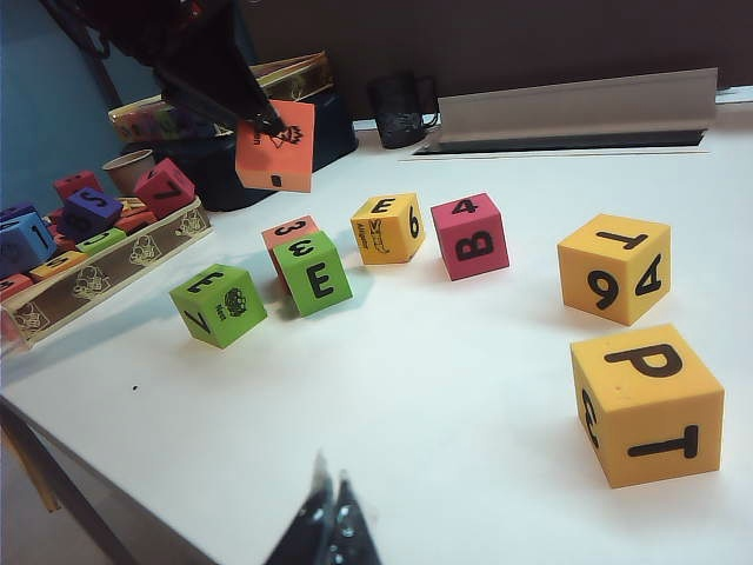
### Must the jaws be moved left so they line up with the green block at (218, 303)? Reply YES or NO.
YES.

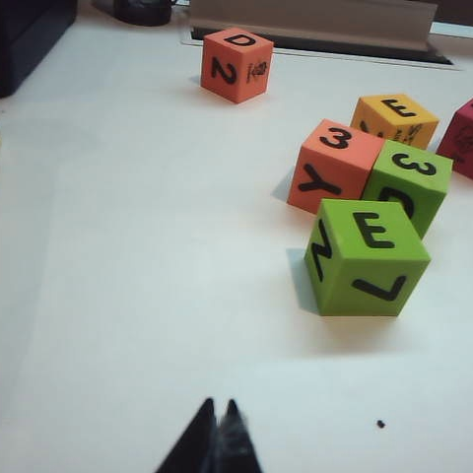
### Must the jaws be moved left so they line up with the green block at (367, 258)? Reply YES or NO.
NO.

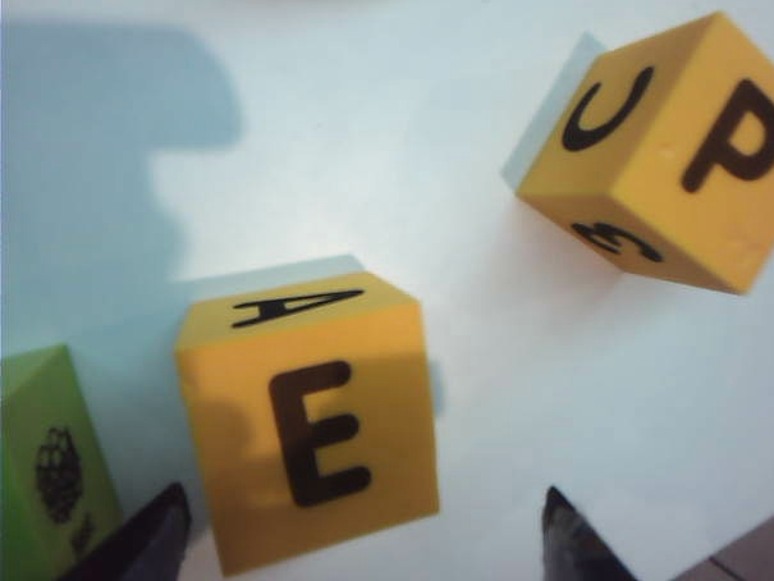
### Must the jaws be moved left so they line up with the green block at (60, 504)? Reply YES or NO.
YES.

